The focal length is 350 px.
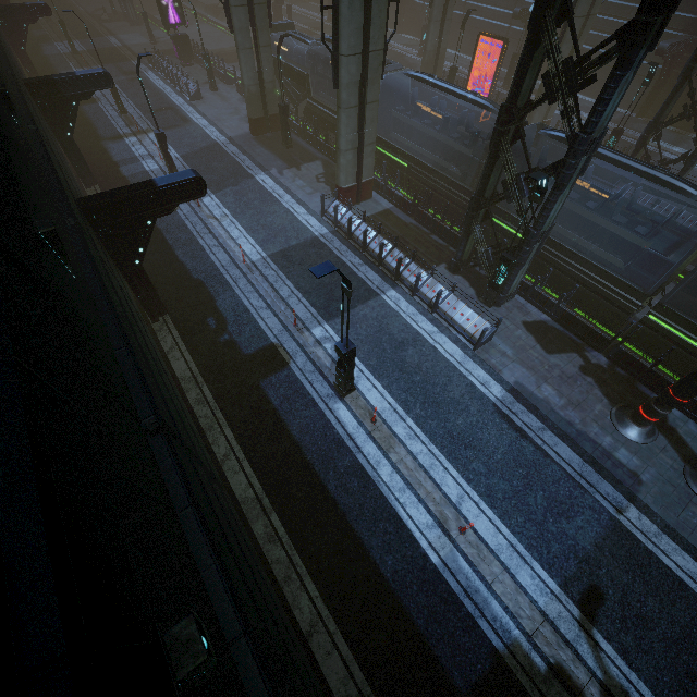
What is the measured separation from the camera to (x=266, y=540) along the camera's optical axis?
9.34 metres

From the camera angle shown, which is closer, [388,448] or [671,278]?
[388,448]

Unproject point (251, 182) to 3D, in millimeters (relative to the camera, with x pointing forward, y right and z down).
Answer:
(20500, -5734, -9770)

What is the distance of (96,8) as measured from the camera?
46.6 metres

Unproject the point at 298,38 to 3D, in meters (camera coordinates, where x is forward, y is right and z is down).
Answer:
(23.47, -3.34, -20.87)

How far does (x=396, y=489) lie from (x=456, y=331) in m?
6.71

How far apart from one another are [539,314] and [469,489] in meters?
8.40

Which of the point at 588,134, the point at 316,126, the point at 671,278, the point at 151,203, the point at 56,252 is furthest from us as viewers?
the point at 316,126

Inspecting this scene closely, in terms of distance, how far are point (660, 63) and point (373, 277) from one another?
30.7 metres

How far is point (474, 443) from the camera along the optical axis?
11.1 m

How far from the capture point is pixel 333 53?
13.8 meters

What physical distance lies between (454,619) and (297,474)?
533 cm

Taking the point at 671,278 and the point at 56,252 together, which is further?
the point at 671,278

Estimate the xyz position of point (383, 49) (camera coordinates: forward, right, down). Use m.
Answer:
(14.83, 1.51, -12.72)

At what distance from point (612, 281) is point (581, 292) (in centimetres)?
131

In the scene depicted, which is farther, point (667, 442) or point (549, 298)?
point (549, 298)

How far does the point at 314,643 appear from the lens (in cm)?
810

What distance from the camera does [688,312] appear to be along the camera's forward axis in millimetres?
13062

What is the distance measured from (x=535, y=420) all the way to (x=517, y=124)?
9.84 m

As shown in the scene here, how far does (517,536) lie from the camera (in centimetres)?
956

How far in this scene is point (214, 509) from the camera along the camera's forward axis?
526 centimetres

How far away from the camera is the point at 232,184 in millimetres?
20297

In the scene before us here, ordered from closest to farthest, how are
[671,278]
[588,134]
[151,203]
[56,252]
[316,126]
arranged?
[56,252]
[588,134]
[151,203]
[671,278]
[316,126]
